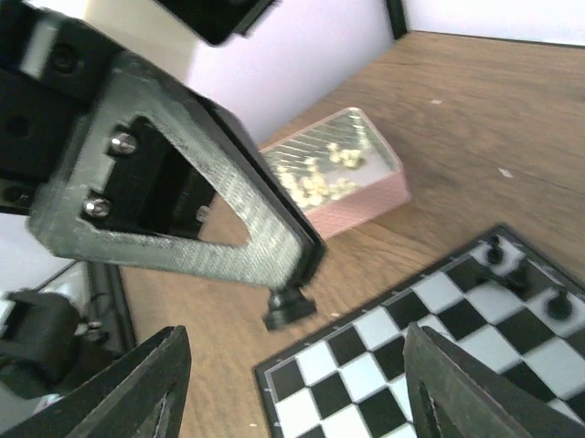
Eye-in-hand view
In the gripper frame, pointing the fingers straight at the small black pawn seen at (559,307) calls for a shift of 20.1 cm to the right and 10.4 cm down.
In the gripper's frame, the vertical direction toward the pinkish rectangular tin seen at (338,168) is down.
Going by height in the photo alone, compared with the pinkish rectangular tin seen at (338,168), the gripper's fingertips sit lower.
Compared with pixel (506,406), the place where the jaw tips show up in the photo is higher.
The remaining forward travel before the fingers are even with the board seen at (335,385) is 14.5 cm.
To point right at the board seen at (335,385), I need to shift 3.5 cm to the right and 18.8 cm down.
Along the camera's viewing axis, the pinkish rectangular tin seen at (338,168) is 51.3 cm out.
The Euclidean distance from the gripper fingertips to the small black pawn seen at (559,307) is 26.9 cm.
